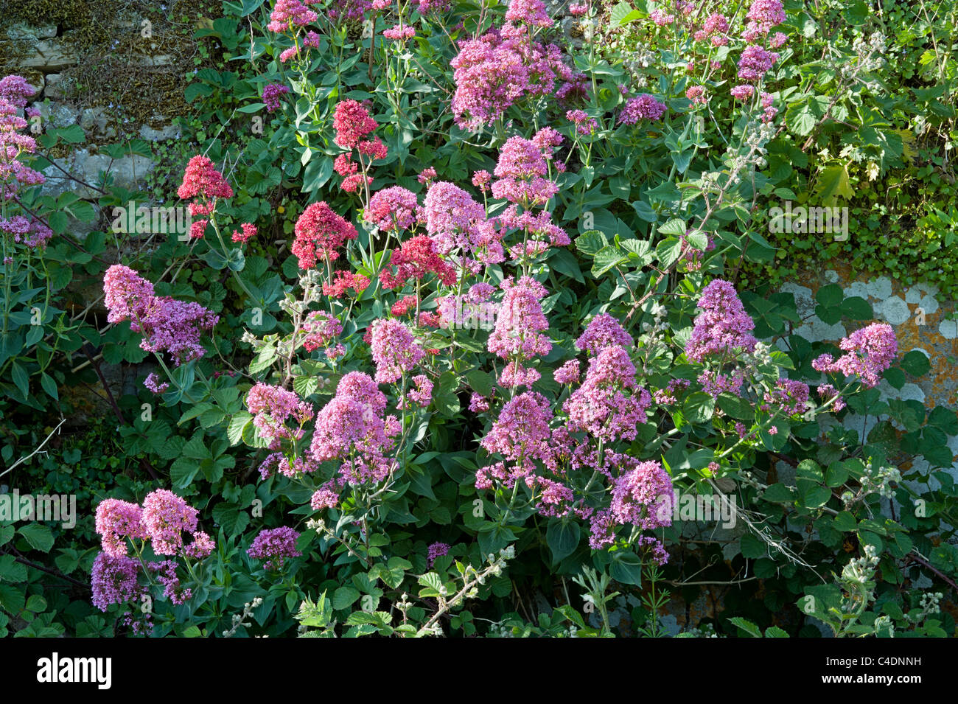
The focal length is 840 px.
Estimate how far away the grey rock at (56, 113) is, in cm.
524.6
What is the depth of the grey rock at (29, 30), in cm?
544.9
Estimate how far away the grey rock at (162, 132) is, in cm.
525.0
